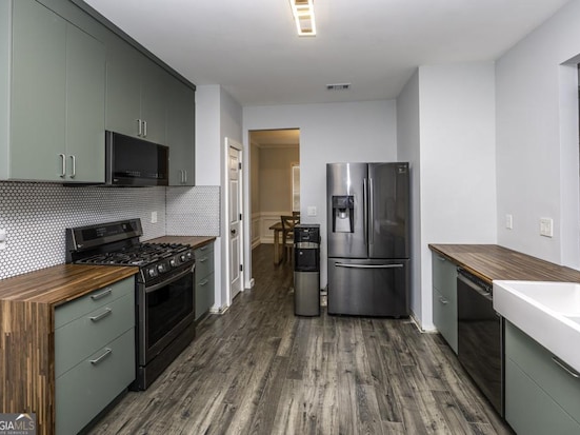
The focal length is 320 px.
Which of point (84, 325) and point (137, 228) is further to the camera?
point (137, 228)

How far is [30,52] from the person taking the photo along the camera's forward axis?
1.78 meters

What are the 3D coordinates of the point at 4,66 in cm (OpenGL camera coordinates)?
(-141, 74, -167)

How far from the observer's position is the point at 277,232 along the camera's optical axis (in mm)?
6418

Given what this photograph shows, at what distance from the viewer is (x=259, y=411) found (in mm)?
2033

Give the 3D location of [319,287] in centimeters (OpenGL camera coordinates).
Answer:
(34, -79, -363)

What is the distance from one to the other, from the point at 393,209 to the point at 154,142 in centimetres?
244

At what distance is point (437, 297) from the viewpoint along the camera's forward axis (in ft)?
9.69

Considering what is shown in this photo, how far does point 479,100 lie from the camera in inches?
118

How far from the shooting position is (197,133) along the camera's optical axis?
12.4 ft

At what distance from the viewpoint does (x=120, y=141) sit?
8.02 feet

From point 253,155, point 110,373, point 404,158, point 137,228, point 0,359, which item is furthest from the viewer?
point 253,155

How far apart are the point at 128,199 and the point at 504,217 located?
3.52 m

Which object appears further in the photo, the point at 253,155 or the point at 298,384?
the point at 253,155

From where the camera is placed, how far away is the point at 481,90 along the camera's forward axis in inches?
118

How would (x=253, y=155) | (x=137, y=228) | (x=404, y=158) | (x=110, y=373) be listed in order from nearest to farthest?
(x=110, y=373)
(x=137, y=228)
(x=404, y=158)
(x=253, y=155)

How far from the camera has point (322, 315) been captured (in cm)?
368

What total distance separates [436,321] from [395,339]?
437mm

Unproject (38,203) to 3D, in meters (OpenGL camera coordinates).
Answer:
(-1.65, 0.09, -2.21)

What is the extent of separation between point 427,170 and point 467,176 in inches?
14.9

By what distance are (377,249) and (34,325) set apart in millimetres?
2872

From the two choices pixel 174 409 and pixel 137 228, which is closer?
pixel 174 409

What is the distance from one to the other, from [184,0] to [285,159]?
662 cm
